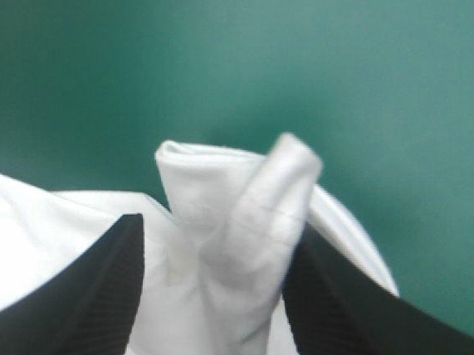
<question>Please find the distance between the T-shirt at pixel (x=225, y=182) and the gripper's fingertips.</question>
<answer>2.0 centimetres</answer>
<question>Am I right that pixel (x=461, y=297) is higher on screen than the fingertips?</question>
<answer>no</answer>
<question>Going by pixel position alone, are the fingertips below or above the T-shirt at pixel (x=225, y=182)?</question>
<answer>below</answer>
